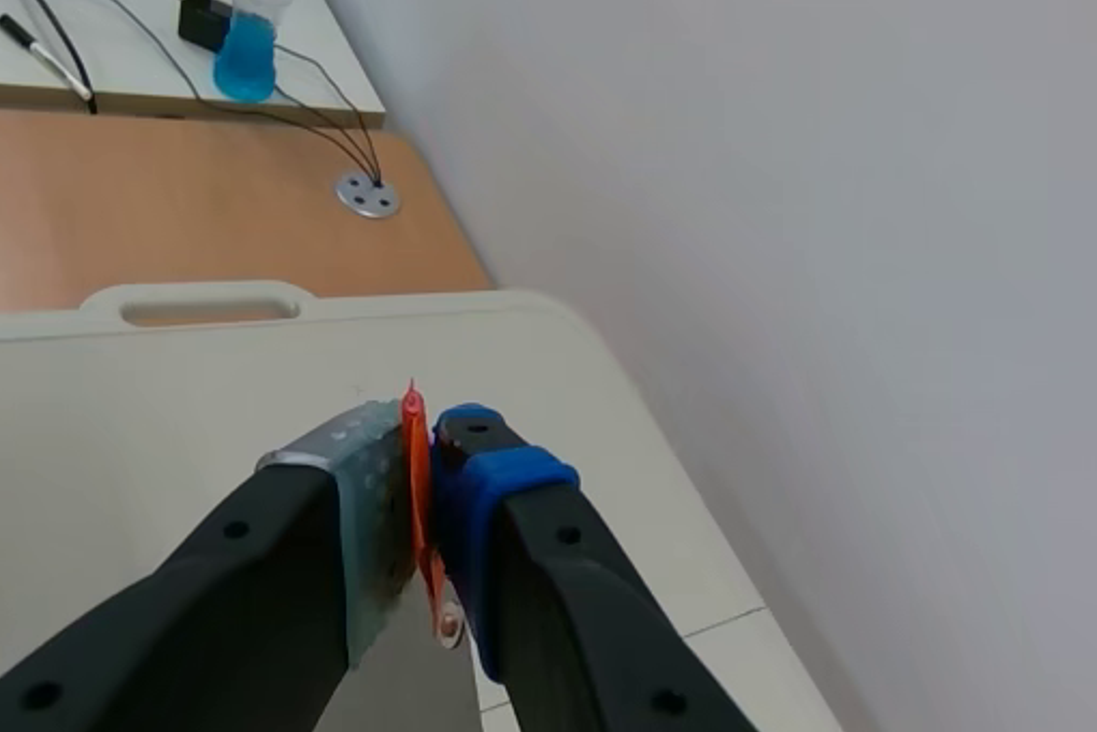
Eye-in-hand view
Next: overall length of the blue liquid near (246, 67).
around 9.0 centimetres
need width of the blue liquid near (246, 67)
around 5.7 centimetres
What is the distance between the camera and the blue liquid near (246, 67)?
around 93.8 centimetres
